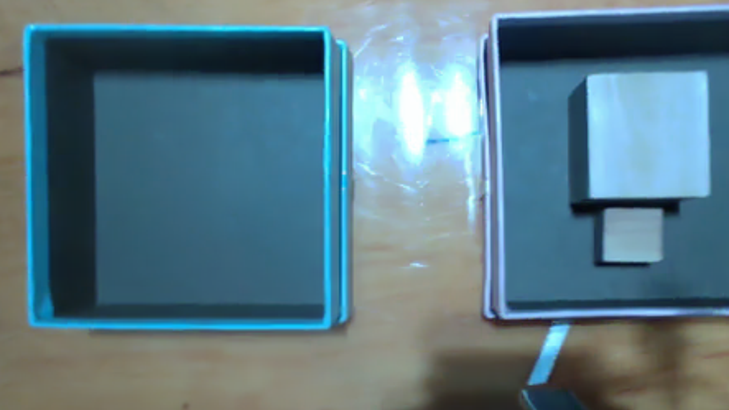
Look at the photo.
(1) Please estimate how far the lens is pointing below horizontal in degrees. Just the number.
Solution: 85
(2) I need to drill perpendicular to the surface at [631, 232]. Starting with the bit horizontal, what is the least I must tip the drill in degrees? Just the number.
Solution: 84
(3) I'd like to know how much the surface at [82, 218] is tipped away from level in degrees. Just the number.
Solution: 90
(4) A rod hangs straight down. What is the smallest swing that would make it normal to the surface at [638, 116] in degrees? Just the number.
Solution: 6
